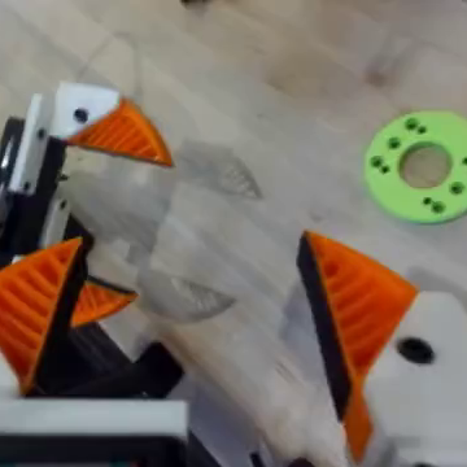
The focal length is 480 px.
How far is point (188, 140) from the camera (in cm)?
49.3
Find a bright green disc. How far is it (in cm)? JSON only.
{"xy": [435, 205], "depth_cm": 36.6}
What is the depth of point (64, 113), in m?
0.335
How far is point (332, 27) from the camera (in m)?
0.432
